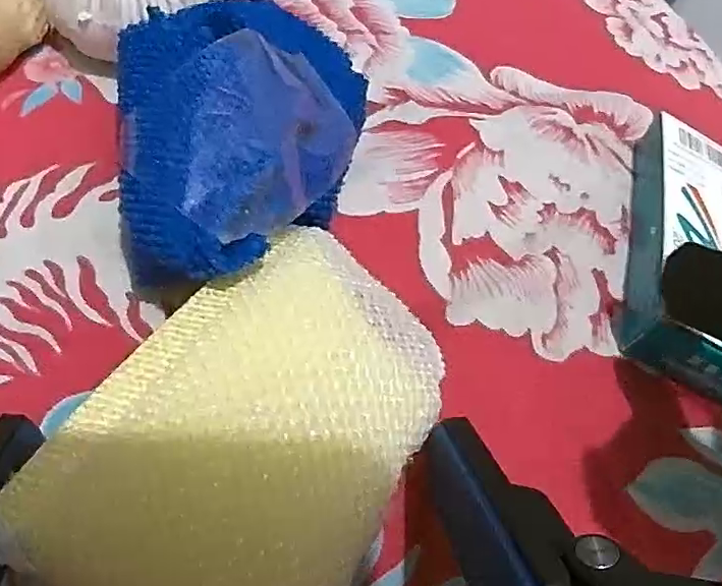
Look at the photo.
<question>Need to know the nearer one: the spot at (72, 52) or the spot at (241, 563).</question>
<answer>The closer one is the spot at (241, 563).</answer>
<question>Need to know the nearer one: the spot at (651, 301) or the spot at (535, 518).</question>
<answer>The closer one is the spot at (535, 518).</answer>
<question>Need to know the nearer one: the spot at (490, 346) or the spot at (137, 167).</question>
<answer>The closer one is the spot at (137, 167).</answer>
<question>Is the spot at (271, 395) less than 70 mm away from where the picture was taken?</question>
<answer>No.</answer>
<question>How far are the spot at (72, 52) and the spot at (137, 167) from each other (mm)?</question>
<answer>83 mm</answer>
